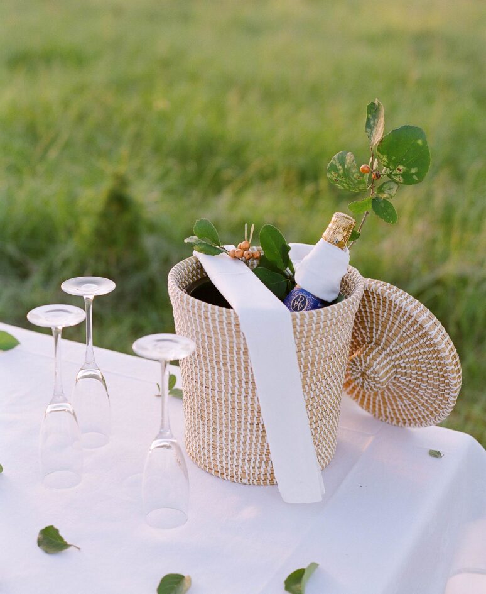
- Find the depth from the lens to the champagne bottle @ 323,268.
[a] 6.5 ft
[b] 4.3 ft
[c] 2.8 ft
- b
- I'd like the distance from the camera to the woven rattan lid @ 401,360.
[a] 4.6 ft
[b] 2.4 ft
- a
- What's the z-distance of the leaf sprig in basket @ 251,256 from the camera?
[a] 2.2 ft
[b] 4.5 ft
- b
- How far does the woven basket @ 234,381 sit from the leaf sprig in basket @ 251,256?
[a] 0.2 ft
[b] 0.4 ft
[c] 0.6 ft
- c
